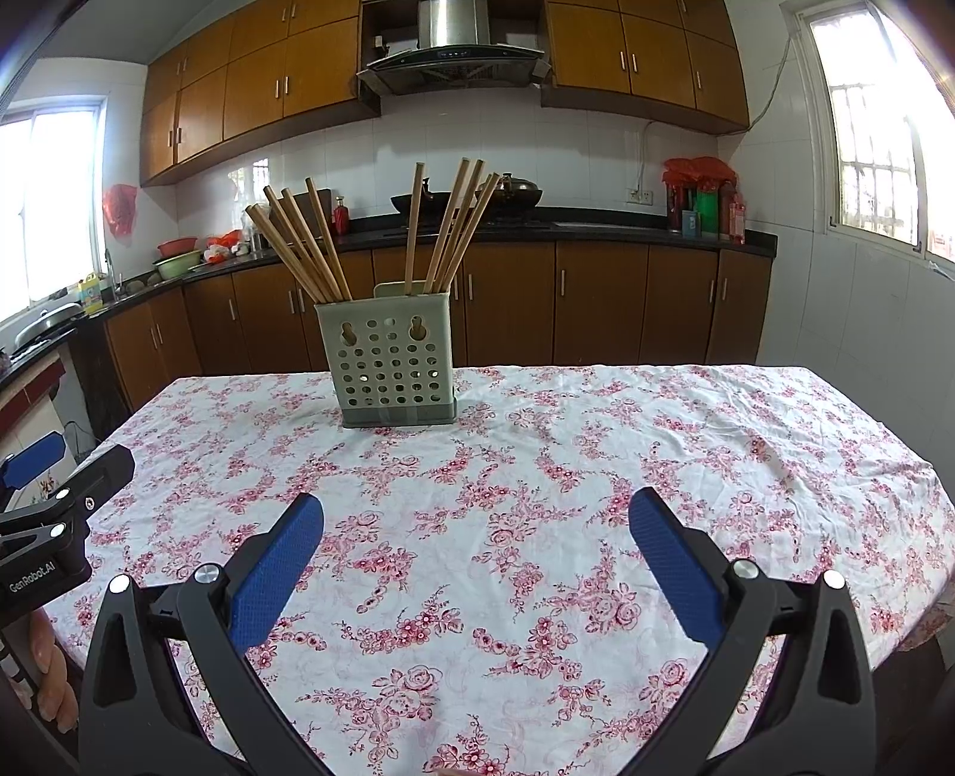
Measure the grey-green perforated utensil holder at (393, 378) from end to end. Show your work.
True size ≈ 15.4 cm
Endpoints: (381, 283), (390, 426)
Size in pixels = sqrt((390 - 381)^2 + (426 - 283)^2) = 143 px
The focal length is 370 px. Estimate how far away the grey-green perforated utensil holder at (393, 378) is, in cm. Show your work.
Distance = focal length * true size / size in pixels = 370 * 15.4 / 143 = 39.8 cm
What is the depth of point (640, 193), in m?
1.731
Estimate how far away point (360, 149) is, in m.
1.671
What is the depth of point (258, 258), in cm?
144.0
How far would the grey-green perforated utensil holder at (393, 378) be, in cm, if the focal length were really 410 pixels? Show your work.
Distance = focal length * true size / size in pixels = 410 * 15.4 / 143 = 44.2 cm
